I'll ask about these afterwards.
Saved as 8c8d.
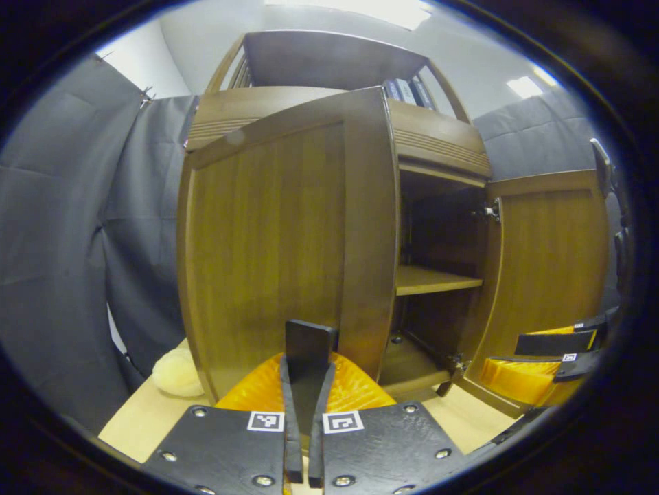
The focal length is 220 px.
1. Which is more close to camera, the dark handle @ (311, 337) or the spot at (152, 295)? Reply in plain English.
When the dark handle @ (311, 337) and the spot at (152, 295) are compared by distance to the camera, the closer is the dark handle @ (311, 337).
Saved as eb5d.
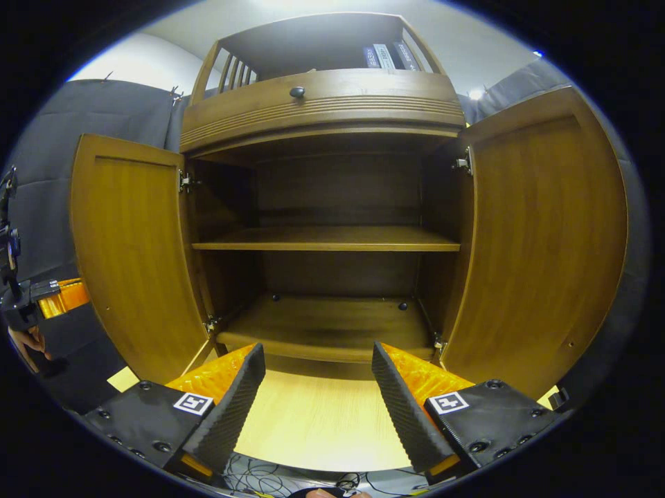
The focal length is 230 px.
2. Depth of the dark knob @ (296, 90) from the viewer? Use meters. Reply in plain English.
The distance from the camera to the dark knob @ (296, 90) is 0.303 metres.
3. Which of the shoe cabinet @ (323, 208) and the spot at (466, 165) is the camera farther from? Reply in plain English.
For the shoe cabinet @ (323, 208) versus the spot at (466, 165), the deeper object is the shoe cabinet @ (323, 208).
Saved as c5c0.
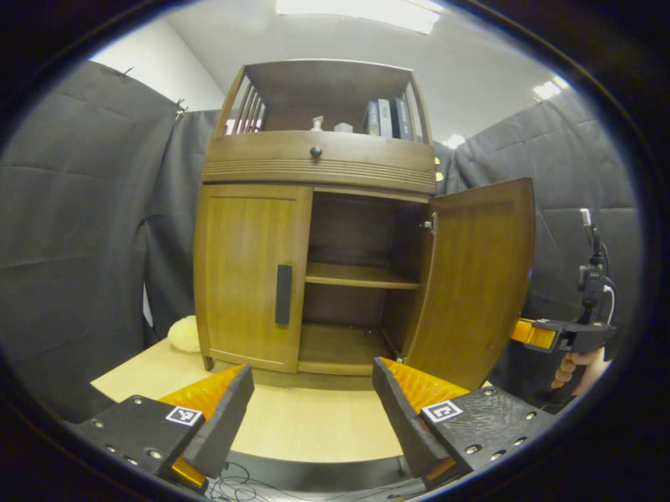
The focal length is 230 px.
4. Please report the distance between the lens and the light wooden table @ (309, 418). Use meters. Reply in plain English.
Measured from the camera, the light wooden table @ (309, 418) is 0.389 metres away.
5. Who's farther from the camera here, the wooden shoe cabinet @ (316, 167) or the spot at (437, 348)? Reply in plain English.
Seen from the camera, of the wooden shoe cabinet @ (316, 167) and the spot at (437, 348) the further one is the wooden shoe cabinet @ (316, 167).
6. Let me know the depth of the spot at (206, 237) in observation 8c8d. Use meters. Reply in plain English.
The spot at (206, 237) in observation 8c8d sits 0.206 metres from the camera.
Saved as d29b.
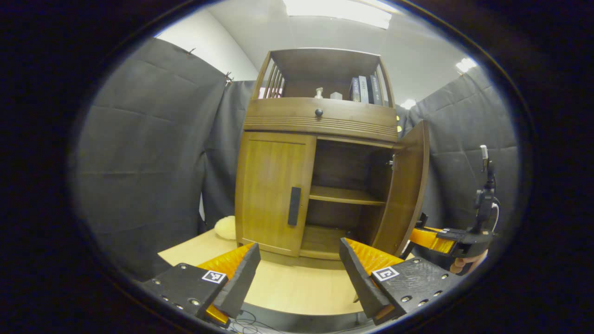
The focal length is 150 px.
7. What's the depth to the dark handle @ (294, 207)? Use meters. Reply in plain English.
Looking through the camera, the dark handle @ (294, 207) is about 0.474 metres away.
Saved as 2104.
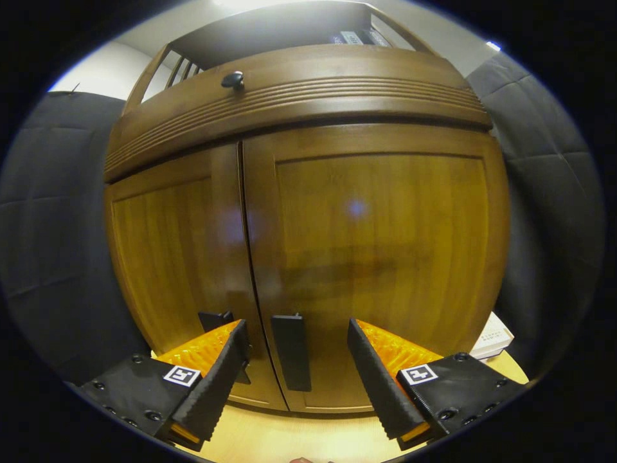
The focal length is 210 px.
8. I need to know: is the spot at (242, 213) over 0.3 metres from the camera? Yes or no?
No.
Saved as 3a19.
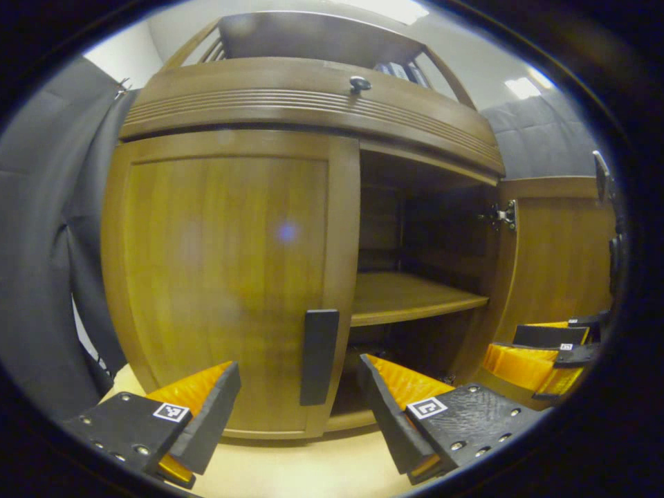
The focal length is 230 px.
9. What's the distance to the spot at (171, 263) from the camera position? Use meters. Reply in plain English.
From the lens, the spot at (171, 263) is about 0.175 metres away.
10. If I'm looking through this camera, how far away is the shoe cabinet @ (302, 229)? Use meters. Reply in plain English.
The shoe cabinet @ (302, 229) is at a depth of 0.209 metres.
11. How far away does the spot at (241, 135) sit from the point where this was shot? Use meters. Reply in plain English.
Along the camera's viewing axis, the spot at (241, 135) is 0.183 metres out.
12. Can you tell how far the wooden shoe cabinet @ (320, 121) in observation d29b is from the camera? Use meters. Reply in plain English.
From the lens, the wooden shoe cabinet @ (320, 121) in observation d29b is about 0.491 metres away.
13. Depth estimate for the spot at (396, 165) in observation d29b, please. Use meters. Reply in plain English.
The distance from the camera to the spot at (396, 165) in observation d29b is 0.395 metres.
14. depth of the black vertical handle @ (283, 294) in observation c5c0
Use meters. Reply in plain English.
The distance between the lens and the black vertical handle @ (283, 294) in observation c5c0 is 0.464 metres.
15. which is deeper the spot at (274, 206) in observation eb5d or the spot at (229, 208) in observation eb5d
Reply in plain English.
Between the spot at (229, 208) in observation eb5d and the spot at (274, 206) in observation eb5d, the one that lies farther from the camera is the spot at (274, 206) in observation eb5d.
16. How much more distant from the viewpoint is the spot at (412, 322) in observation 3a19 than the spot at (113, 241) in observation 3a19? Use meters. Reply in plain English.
Seen from the camera, the spot at (412, 322) in observation 3a19 lies further off than the spot at (113, 241) in observation 3a19 by about 0.404 metres.
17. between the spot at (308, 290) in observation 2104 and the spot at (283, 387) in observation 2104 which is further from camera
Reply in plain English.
Depth comparison of the spot at (308, 290) in observation 2104 and the spot at (283, 387) in observation 2104: the farther is the spot at (283, 387) in observation 2104.
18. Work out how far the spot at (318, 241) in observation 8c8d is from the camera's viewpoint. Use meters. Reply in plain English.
The picture puts the spot at (318, 241) in observation 8c8d at a depth of 0.163 metres.
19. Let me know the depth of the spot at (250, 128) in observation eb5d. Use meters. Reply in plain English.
The range from the camera to the spot at (250, 128) in observation eb5d is 0.350 metres.
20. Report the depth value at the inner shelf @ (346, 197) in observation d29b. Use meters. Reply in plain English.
The inner shelf @ (346, 197) in observation d29b has a depth from the camera of 0.528 metres.
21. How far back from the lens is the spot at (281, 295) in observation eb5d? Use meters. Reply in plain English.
The spot at (281, 295) in observation eb5d appears at a camera distance of 0.767 metres.
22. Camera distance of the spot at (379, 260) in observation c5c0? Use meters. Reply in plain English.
The estimated depth of the spot at (379, 260) in observation c5c0 from the camera is 0.877 metres.
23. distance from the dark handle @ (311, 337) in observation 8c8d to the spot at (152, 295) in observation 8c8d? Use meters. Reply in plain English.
The direct distance between the dark handle @ (311, 337) in observation 8c8d and the spot at (152, 295) in observation 8c8d works out to 0.848 metres.
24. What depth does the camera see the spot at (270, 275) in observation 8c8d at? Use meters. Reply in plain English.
From the lens, the spot at (270, 275) in observation 8c8d is about 0.179 metres away.
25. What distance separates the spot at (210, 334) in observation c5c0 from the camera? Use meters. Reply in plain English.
The z-distance from the camera to the spot at (210, 334) in observation c5c0 is 0.499 metres.
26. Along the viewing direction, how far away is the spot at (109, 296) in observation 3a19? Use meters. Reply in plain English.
The distance between the lens and the spot at (109, 296) in observation 3a19 is 0.148 metres.
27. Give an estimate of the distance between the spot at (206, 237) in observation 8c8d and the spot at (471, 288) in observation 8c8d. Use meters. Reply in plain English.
The estimated distance from the spot at (471, 288) in observation 8c8d to the spot at (206, 237) in observation 8c8d is 0.446 metres.
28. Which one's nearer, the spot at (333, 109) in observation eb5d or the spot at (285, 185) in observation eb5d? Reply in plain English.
Between the spot at (333, 109) in observation eb5d and the spot at (285, 185) in observation eb5d, the one closer to the camera is the spot at (333, 109) in observation eb5d.
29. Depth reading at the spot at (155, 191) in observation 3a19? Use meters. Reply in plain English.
The spot at (155, 191) in observation 3a19 lies at roughly 0.162 metres from the camera.
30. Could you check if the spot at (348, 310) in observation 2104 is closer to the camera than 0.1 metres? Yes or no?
No.
